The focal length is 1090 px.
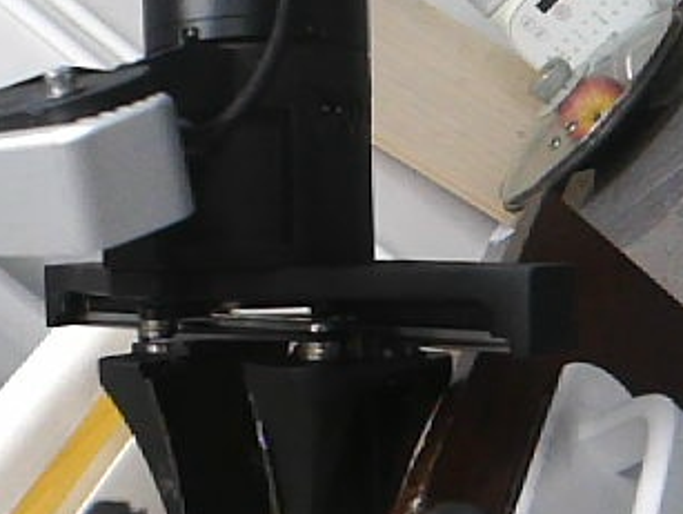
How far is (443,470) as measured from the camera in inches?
9.47

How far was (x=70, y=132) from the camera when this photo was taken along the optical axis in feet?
0.617

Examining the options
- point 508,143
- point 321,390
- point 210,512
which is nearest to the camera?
point 321,390

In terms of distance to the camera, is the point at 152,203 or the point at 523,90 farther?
the point at 523,90

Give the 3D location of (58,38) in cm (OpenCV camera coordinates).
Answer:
(-28.1, -21.7, 107.8)

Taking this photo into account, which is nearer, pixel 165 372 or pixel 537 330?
pixel 537 330

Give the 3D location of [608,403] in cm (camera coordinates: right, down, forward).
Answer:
(6.5, 3.6, 27.4)

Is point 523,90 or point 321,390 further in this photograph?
point 523,90

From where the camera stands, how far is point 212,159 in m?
0.239

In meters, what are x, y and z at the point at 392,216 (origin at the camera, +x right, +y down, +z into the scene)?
(0.055, -0.043, 1.192)

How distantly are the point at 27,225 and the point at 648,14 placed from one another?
1015mm

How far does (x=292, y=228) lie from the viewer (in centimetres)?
24.0

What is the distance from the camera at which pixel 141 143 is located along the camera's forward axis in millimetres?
203

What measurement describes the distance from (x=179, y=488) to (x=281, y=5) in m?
0.115

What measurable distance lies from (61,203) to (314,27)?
82 mm

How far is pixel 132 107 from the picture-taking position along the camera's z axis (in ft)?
0.668

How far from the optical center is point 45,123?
0.628 feet

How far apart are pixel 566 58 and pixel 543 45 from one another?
0.028m

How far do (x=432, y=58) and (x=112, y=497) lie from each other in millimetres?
1009

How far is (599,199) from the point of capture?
99.9cm

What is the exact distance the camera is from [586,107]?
1032mm

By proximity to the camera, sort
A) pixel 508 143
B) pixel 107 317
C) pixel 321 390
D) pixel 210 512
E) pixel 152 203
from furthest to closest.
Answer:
pixel 508 143 > pixel 107 317 > pixel 210 512 > pixel 321 390 > pixel 152 203

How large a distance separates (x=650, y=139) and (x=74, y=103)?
2.860ft
